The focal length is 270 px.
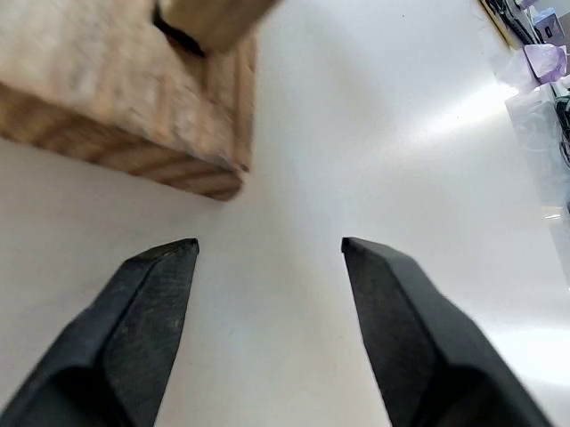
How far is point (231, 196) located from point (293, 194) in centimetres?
3.5

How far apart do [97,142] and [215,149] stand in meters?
0.032

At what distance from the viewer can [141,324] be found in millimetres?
62

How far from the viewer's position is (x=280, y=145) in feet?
0.442

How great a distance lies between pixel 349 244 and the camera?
3.76 inches

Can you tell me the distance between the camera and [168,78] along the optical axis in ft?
0.265

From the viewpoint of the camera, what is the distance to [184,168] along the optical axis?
0.293ft

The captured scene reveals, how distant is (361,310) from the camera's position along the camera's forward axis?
88 millimetres

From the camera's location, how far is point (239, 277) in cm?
10.8

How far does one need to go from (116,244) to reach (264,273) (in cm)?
5.5

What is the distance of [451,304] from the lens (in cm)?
6.0

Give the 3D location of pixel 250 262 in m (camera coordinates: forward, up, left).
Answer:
(0.112, -0.014, 0.012)

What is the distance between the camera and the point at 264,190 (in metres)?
0.123

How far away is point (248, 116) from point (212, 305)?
7.2 centimetres

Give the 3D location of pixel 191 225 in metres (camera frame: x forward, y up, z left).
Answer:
(0.101, 0.001, 0.034)

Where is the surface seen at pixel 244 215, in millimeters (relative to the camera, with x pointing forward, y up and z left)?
(115, 6, 15)

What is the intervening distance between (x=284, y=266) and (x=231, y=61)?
8.3 cm

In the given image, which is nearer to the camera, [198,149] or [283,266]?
[198,149]

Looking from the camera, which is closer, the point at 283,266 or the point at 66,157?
the point at 66,157

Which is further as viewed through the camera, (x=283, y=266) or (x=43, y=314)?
(x=283, y=266)
